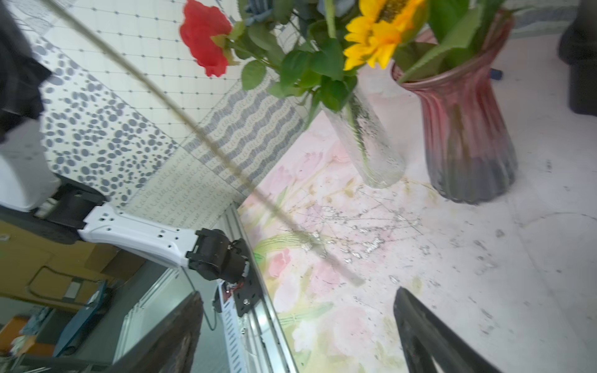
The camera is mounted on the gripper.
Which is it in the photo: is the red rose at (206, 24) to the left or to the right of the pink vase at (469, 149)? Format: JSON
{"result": "left"}
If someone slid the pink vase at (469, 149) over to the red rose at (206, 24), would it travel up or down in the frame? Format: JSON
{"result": "up"}
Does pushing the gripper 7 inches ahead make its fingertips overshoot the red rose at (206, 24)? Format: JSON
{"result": false}
